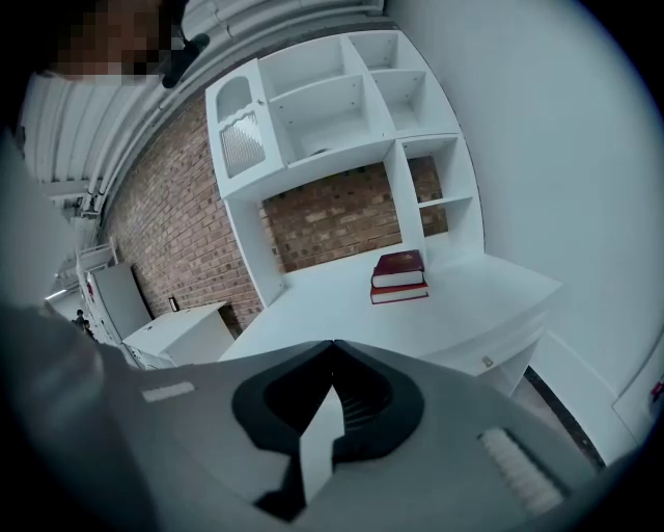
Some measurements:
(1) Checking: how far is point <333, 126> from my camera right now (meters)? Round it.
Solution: 0.64 m
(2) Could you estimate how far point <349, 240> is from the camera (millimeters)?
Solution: 862 mm
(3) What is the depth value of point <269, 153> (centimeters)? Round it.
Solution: 47 cm
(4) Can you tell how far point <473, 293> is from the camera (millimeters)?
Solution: 348 mm
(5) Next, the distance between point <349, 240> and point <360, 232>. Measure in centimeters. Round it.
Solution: 8 cm
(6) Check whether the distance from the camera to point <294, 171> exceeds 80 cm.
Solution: Nope
